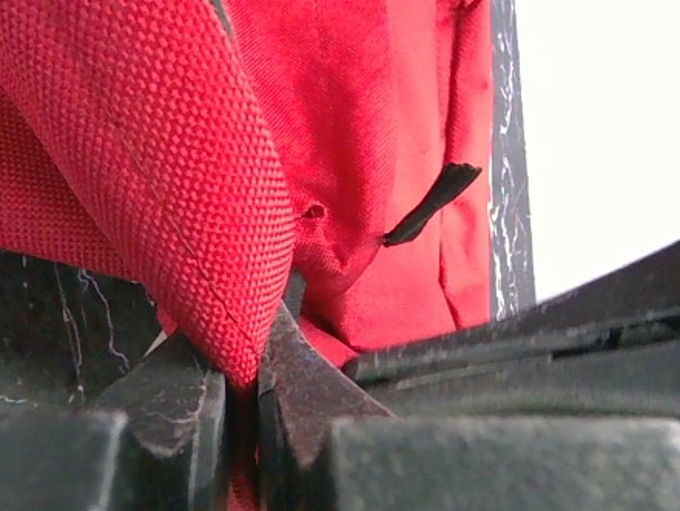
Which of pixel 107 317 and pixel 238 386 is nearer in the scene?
pixel 238 386

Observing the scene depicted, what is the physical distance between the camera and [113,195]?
0.088 metres

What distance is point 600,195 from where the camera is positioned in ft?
2.443

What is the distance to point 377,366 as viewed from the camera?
5.96 inches

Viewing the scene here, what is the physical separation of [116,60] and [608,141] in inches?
28.30

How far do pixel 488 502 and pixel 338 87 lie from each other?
0.725 ft

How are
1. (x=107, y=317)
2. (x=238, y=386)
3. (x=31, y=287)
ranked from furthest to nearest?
(x=107, y=317) → (x=31, y=287) → (x=238, y=386)

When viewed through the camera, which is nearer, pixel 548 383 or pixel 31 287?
pixel 548 383

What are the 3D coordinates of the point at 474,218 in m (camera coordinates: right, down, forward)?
(0.079, -0.023, 0.414)

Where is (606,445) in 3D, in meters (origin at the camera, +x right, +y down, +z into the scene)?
(0.013, 0.009, 0.035)

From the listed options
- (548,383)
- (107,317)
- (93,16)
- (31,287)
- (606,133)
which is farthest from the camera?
(606,133)

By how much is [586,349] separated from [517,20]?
649mm

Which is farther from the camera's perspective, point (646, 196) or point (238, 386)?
point (646, 196)

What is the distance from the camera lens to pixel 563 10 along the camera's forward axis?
27.70 inches

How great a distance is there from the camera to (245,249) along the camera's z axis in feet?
0.308

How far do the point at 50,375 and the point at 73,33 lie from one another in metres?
0.192

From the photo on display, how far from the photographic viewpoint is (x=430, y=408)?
0.476 feet

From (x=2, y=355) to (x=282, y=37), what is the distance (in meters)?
0.152

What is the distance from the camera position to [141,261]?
9.3 centimetres

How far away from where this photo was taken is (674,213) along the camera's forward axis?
2.346 ft

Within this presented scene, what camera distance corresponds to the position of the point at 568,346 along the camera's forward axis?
14.8cm

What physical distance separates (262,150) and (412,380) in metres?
0.076

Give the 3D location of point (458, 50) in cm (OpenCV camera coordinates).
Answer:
(6.7, -11.8, 38.6)
